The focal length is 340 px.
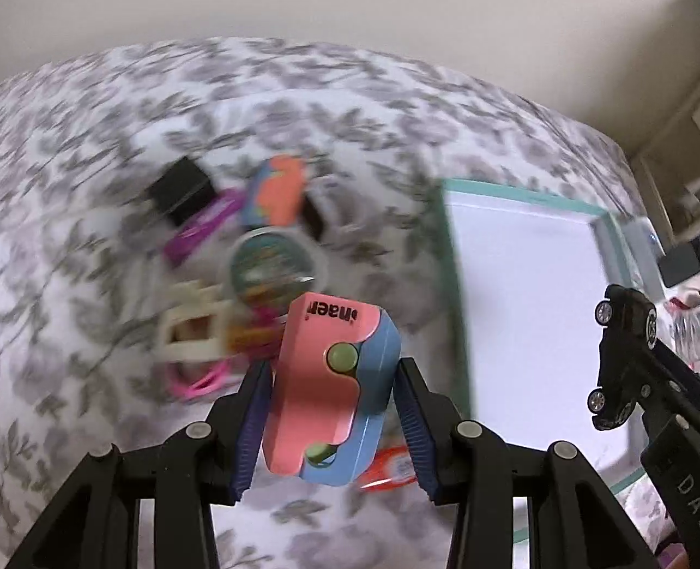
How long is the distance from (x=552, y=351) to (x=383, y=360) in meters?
0.225

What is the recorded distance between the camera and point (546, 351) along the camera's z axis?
0.254m

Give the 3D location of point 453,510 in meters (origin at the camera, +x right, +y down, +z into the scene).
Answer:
(0.079, 0.167, 0.199)

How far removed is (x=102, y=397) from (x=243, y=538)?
14.5 cm

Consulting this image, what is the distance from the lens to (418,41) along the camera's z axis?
1.204ft

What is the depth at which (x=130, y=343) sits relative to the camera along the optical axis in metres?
0.208

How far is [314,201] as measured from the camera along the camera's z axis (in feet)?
0.788

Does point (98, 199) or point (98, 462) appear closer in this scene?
point (98, 462)

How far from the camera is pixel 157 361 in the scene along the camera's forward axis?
0.209 metres

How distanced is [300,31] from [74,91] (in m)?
0.343

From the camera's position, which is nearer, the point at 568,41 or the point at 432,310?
the point at 432,310

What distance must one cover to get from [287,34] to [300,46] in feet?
0.120

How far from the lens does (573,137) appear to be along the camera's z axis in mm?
391

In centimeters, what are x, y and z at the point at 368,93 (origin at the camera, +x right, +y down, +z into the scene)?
(2.4, -21.7, 33.7)

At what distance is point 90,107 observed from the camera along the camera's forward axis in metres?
0.288

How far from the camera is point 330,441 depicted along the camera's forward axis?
103 mm

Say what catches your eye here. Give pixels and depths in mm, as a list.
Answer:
- pink-and-blue toy (331, 387): 106 mm
- black charger block (181, 191): 231 mm
- round tin (271, 264): 220 mm
- purple stick (202, 229): 240 mm
- floral cloth (58, 191): 242 mm

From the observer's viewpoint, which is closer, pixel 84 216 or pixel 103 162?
pixel 84 216
